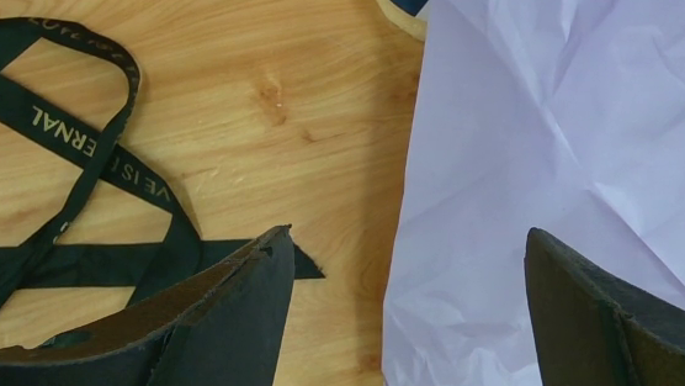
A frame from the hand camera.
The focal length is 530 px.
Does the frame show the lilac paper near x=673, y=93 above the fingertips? Yes.
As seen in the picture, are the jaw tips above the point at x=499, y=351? Yes.
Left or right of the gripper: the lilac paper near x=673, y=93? Right.
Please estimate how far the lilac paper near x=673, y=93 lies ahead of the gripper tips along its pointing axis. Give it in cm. Approximately 18.8 centimeters.
